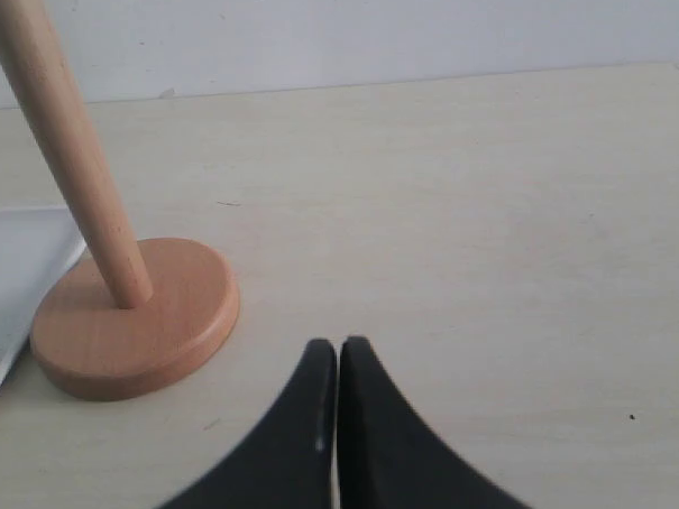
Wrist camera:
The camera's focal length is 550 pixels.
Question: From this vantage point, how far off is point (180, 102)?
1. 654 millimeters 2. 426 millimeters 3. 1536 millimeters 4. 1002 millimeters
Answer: 1

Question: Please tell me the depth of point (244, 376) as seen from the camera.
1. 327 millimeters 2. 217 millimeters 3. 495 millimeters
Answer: 1

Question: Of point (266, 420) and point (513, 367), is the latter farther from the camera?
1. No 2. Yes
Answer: 2

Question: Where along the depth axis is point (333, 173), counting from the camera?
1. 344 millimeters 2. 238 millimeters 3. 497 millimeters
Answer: 3

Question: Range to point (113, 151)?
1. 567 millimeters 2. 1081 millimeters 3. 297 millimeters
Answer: 1

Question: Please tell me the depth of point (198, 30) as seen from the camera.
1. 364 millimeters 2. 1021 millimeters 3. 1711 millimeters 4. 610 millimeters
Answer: 4

